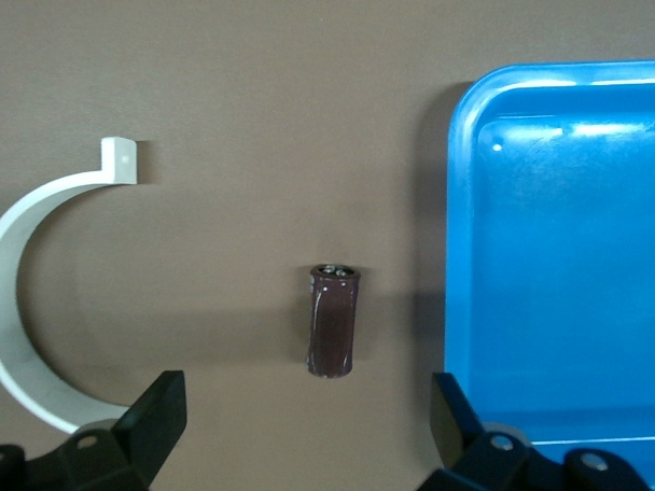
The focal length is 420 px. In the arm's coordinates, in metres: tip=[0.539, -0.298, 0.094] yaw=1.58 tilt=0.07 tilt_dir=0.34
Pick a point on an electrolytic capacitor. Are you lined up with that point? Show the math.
Electrolytic capacitor: at (334, 321)
Going straight down, the gripper lands at: (313, 324)
Offset right in the picture ≈ 0.012 m
Offset up in the picture ≈ 0.002 m
Picture right, in the arm's axes = (cos(yaw), sin(yaw)) = (cos(1.58), sin(1.58)) = (-0.009, 1.000)
Picture up, in the arm's axes = (-sin(yaw), cos(yaw)) = (-1.000, -0.009)
Move = offset right × picture right + offset up × picture up = 0.012 × (-0.009, 1.000) + 0.002 × (-1.000, -0.009) = (-0.002, 0.012) m
Target = tip + move = (0.539, -0.298) + (-0.002, 0.012) = (0.537, -0.286) m
Distance to move = √((-0.002)² + 0.012²) = 0.012 m
Lined up (within 0.02 m)? 0.012 < 0.02, so yes
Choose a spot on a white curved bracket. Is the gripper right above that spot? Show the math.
White curved bracket: at (1, 296)
Going straight down, the gripper lands at: (313, 324)
Offset right in the picture ≈ -0.186 m
Offset up in the picture ≈ 0.017 m
Picture right, in the arm's axes = (cos(yaw), sin(yaw)) = (cos(1.58), sin(1.58)) = (-0.009, 1.000)
Picture up, in the arm's axes = (-sin(yaw), cos(yaw)) = (-1.000, -0.009)
Move = offset right × picture right + offset up × picture up = -0.186 × (-0.009, 1.000) + 0.017 × (-1.000, -0.009) = (-0.015, -0.186) m
Target = tip + move = (0.539, -0.298) + (-0.015, -0.186) = (0.524, -0.484) m
Distance to move = √((-0.015)² + (-0.186)²) = 0.187 m
Lined up (within 0.02 m)? 0.187 ≥ 0.02, so no
